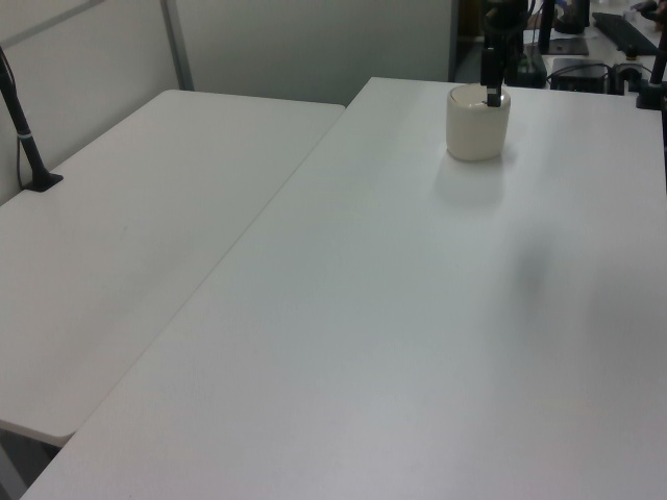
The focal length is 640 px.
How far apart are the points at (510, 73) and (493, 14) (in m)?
0.15
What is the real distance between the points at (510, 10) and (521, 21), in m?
0.03
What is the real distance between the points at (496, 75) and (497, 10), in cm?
9.7
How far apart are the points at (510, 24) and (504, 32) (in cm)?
1.4
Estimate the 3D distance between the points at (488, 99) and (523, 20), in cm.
13.0
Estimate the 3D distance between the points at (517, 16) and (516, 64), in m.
0.13
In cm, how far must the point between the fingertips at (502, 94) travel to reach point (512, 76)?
4.6
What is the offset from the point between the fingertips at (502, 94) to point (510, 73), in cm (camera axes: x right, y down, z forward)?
1.7, -4.1, 1.8
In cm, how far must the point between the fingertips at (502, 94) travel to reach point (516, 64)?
5.8
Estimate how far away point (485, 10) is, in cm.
98.4
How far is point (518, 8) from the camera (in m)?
0.97
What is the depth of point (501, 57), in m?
1.01
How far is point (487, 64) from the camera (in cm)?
99.5
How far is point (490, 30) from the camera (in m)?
0.99
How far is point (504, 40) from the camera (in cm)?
100.1
